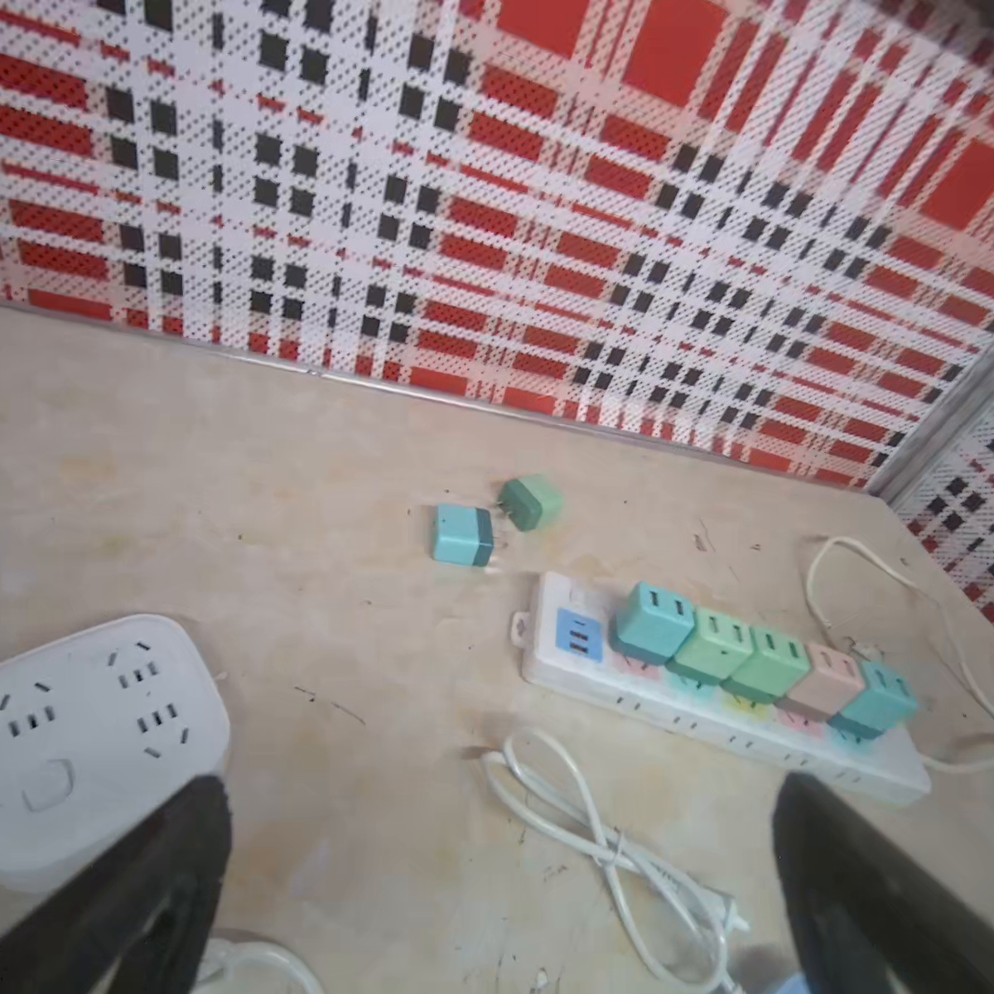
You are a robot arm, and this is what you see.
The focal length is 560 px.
Question: which way from the teal plug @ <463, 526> are the jaws in the image, right or left?
Answer: right

Question: Please say which way the light blue socket block @ <656, 623> must be moved horizontally for it to be centred in this photo.
Answer: left

Question: Moving the gripper 20 inches ahead, are its fingertips carried past the teal plug? True or false?
Answer: true

Question: Is 6 inches of forward travel too little to carry the fingertips to the point where they line up with the light blue socket block @ <656, 623>? True or false?
Answer: true

